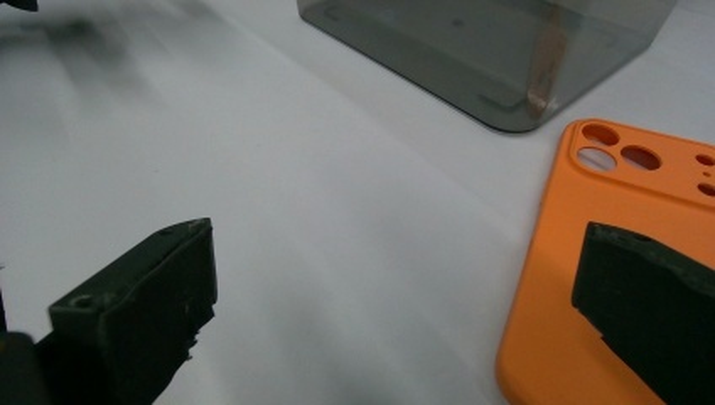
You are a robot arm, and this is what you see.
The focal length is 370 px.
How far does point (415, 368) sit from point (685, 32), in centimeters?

31

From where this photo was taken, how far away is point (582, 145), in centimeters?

18

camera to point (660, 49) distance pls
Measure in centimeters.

25

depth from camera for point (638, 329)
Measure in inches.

3

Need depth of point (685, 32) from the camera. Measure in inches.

10

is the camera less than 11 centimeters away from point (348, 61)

no

